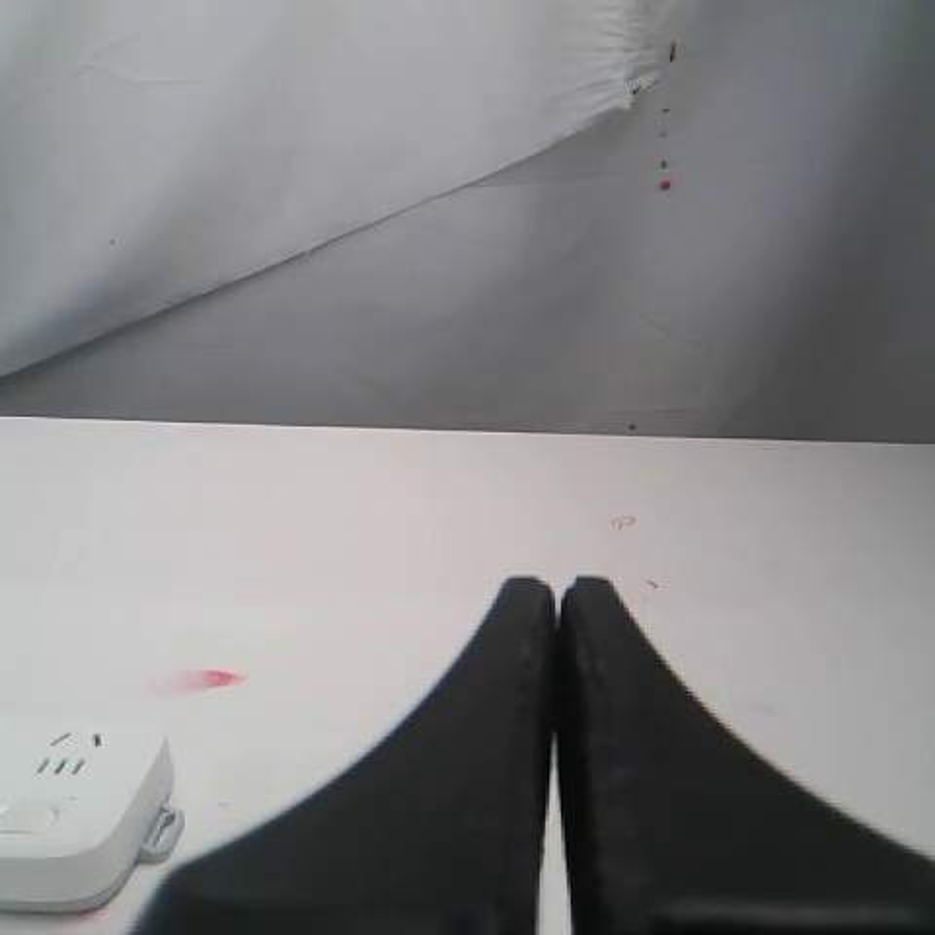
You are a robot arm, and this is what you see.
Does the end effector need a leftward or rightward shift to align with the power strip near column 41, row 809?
The answer is left.
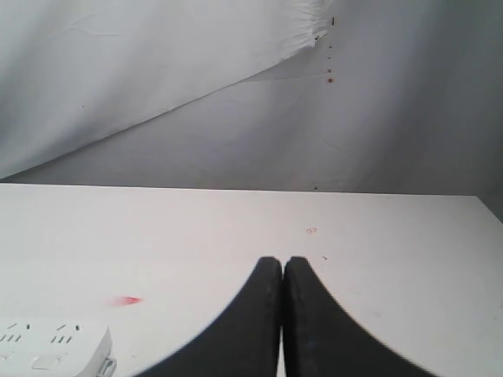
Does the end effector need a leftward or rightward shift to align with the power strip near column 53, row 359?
The answer is left.
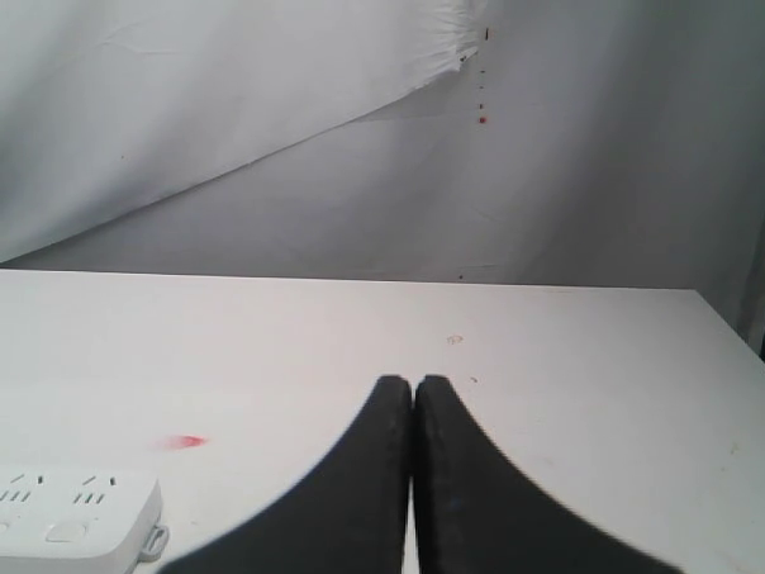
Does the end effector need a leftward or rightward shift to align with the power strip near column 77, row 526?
The answer is left.
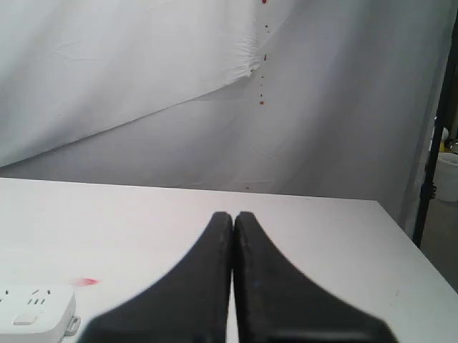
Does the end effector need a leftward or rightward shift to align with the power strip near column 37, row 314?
The answer is left.
